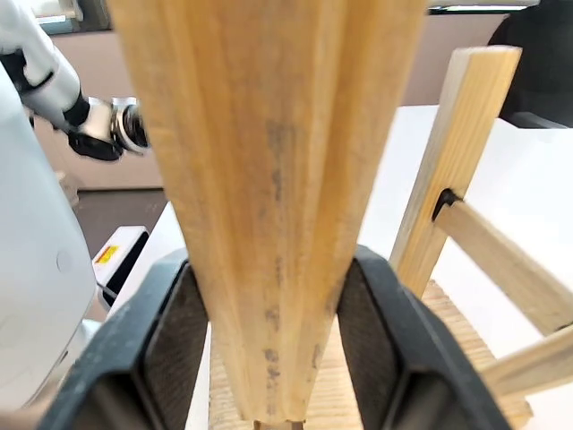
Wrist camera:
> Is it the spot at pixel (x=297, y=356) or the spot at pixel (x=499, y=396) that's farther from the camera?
The spot at pixel (x=499, y=396).
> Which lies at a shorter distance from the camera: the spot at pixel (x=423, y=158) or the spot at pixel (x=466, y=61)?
The spot at pixel (x=466, y=61).
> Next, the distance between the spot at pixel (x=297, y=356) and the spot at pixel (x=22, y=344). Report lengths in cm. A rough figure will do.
23 cm.
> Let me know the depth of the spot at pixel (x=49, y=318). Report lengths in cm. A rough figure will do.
22 cm.
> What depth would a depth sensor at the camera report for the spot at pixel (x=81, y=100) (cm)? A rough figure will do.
38 cm.
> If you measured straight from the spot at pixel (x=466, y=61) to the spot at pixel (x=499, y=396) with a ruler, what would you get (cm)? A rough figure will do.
20 cm.
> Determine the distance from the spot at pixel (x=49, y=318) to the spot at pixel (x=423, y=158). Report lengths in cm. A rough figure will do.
32 cm.
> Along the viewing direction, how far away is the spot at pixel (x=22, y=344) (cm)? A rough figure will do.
20 cm.
